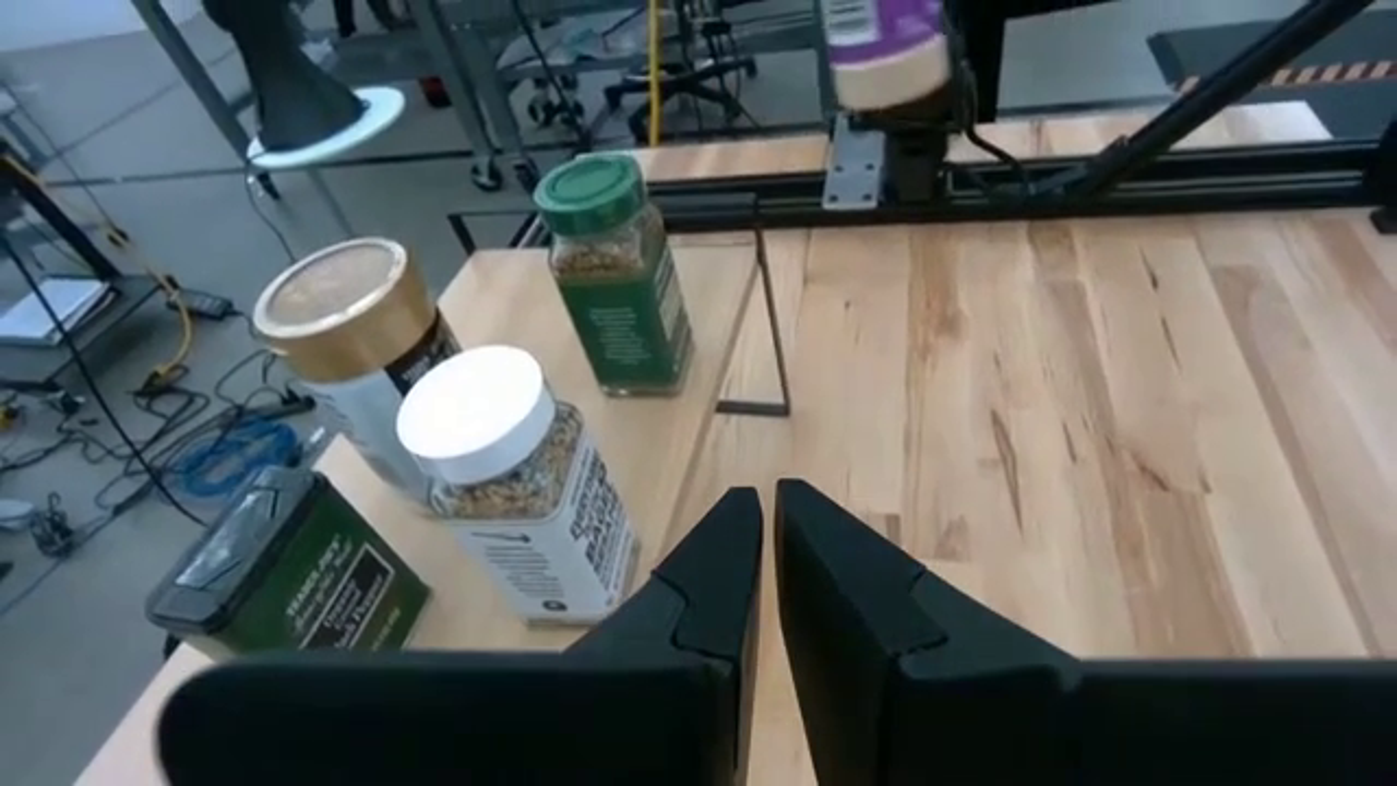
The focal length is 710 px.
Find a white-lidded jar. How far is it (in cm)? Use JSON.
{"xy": [527, 501], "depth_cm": 20.9}
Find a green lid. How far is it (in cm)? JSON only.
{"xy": [590, 195], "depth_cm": 27.9}
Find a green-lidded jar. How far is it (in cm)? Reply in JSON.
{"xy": [607, 260], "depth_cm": 29.1}
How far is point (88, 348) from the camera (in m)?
2.352
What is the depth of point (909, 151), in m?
0.643
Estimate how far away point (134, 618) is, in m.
1.619
